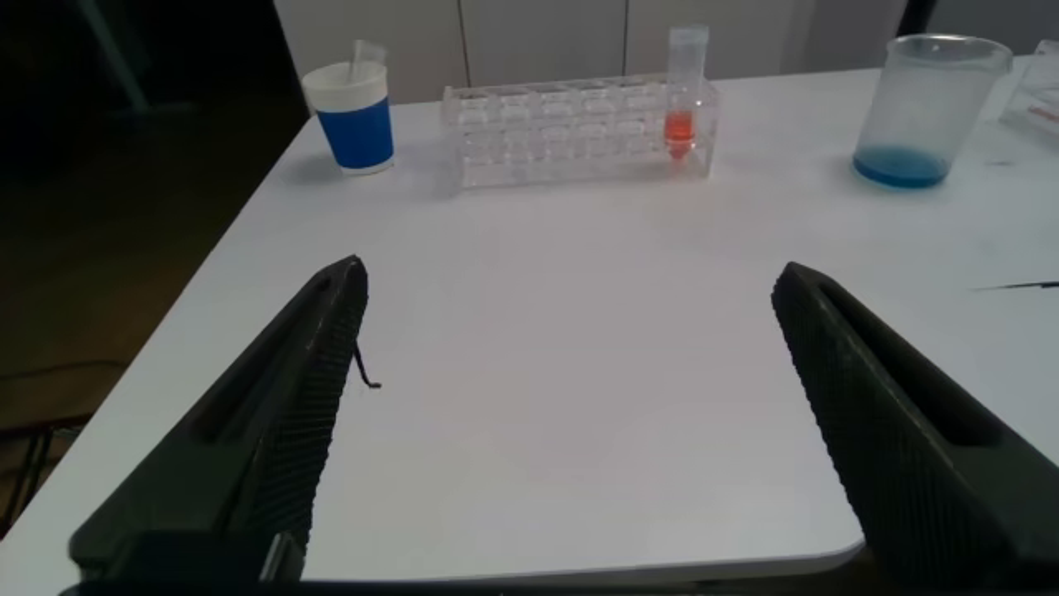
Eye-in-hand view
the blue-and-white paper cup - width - 6.3 centimetres
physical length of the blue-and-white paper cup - 11.0 centimetres
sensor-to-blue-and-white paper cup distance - 48.3 centimetres
